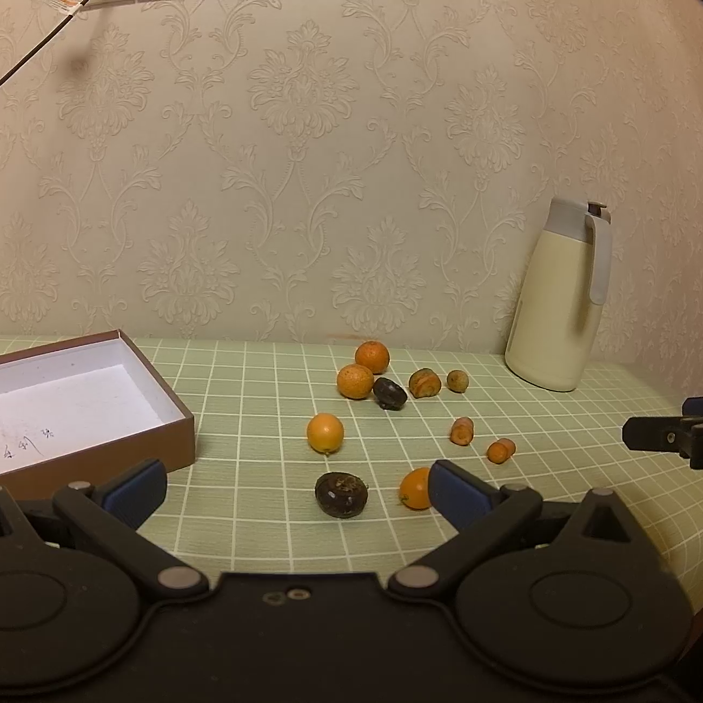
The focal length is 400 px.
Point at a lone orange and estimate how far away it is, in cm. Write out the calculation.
Pixel: (325, 432)
Edge pixels: (321, 453), (329, 414)
Span in pixels = √((329 - 321)² + (453 - 414)²) = 40 px
True span ≈ 3.5 cm
Distance from the camera = focal length · true span / span in pixels = 400 · 3.5 / 40 = 35.0 cm
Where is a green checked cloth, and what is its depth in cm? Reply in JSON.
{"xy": [255, 541], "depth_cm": 25.4}
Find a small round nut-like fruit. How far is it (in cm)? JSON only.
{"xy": [457, 380], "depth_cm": 46.4}
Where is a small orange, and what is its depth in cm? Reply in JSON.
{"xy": [415, 489], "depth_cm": 28.6}
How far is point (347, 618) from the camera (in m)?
0.052
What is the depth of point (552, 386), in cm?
49.7
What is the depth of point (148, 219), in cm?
48.4
